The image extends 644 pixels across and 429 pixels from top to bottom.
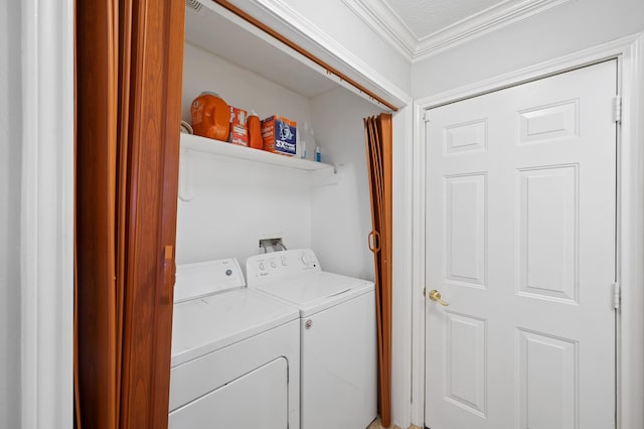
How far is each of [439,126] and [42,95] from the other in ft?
5.93

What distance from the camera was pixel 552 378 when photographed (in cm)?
134

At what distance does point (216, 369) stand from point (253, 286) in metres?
0.71

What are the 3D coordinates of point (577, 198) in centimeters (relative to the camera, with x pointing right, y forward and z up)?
(126, 128, 8)

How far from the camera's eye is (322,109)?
8.05ft

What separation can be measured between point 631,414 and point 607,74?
60.7 inches

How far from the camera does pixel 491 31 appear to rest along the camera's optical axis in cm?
149

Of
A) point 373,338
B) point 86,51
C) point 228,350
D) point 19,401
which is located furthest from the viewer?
point 373,338

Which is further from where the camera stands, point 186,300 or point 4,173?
point 186,300

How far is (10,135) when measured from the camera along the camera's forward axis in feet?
1.44

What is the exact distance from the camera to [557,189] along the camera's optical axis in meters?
1.32

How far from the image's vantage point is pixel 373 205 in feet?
6.04

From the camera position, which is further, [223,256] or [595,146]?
[223,256]

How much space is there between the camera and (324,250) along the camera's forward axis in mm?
2406

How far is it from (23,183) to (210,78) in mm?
1700

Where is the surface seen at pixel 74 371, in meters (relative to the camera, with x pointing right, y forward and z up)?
(-0.58, 0.60, -0.37)

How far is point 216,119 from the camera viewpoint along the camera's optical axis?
61.2 inches

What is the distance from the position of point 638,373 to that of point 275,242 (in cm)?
215

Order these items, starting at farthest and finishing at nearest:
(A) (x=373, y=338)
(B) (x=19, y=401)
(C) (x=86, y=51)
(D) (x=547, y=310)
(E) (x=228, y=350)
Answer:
1. (A) (x=373, y=338)
2. (D) (x=547, y=310)
3. (E) (x=228, y=350)
4. (C) (x=86, y=51)
5. (B) (x=19, y=401)

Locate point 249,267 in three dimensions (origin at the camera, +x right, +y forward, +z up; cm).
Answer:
(-49, 175, -36)

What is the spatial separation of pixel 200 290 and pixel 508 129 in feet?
6.49

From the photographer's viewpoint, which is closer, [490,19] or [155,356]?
[155,356]

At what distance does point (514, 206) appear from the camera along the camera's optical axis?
1.44 metres
